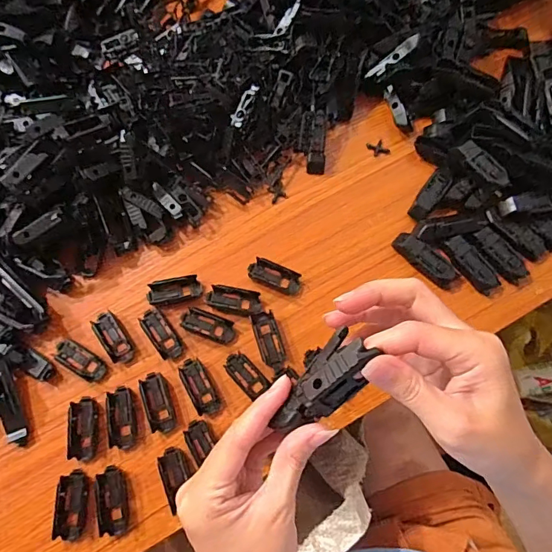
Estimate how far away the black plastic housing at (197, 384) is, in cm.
38.9
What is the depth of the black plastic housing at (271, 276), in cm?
41.8
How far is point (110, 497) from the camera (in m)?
0.36
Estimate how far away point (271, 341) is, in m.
0.40
